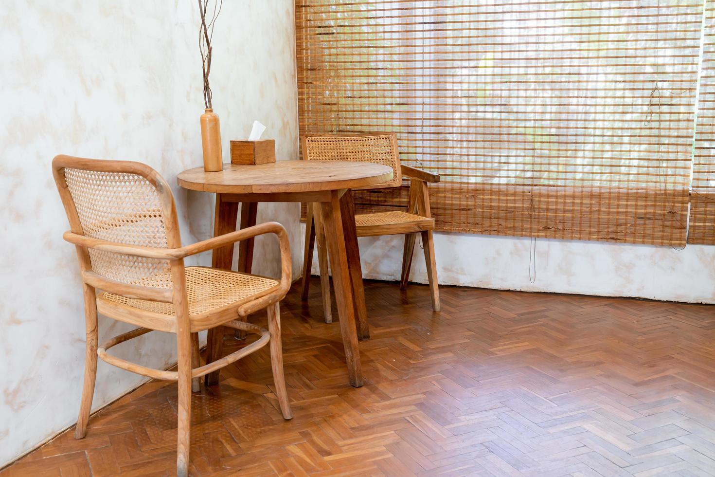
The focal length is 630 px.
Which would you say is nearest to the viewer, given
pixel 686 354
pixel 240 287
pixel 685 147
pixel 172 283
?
pixel 172 283

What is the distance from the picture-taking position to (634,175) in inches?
138

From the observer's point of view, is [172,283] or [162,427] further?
[162,427]

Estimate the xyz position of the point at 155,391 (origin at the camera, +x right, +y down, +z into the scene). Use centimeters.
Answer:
(-82, 62, 254)

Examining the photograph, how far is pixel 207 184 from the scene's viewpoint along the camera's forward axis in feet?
7.38

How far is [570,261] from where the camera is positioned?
3.67m

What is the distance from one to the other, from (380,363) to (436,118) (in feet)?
5.36

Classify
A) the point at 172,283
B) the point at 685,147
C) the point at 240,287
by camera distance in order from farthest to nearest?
1. the point at 685,147
2. the point at 240,287
3. the point at 172,283

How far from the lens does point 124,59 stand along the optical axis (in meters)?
2.38

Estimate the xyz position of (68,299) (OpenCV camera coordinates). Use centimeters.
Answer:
(-102, 21, 221)

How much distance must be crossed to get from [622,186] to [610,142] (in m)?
0.26

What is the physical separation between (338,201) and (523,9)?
1810 mm

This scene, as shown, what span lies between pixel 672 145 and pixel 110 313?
2956 millimetres

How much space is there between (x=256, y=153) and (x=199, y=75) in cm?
44

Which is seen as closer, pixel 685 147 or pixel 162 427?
pixel 162 427

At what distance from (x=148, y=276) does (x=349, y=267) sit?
1294 mm

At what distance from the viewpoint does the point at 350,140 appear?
346 centimetres

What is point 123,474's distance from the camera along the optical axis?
1956 millimetres

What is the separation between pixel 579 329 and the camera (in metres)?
3.15

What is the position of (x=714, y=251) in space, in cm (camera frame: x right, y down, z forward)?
(195, 7, 342)

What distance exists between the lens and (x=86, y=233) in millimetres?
1964

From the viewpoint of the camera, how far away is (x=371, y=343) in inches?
118
